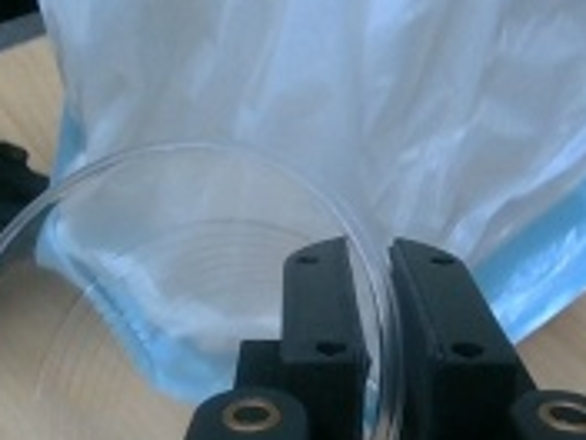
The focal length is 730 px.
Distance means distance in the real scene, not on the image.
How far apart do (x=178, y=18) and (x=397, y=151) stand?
55 millimetres

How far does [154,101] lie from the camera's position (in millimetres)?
181

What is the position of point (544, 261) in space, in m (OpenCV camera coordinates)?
(0.064, 0.011, 0.184)

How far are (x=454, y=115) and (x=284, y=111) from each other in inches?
1.40

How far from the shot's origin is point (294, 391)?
0.078m

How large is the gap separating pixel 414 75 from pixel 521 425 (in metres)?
0.089

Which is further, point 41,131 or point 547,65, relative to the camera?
point 41,131

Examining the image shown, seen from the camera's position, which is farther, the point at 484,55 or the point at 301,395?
the point at 484,55

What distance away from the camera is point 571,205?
0.595 ft

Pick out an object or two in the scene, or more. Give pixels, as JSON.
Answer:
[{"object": "clear dish", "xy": [161, 338]}]

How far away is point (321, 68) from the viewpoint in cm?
14.7

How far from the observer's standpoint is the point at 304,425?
69mm

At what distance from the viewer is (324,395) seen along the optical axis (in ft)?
0.255

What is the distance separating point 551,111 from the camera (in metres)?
0.162

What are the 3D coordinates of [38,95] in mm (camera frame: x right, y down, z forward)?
(-153, -75, 442)

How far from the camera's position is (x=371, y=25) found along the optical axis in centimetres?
13.8

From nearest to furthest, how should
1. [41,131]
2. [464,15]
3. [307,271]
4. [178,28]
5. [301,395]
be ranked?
[301,395] < [307,271] < [464,15] < [178,28] < [41,131]

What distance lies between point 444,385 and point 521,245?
112mm
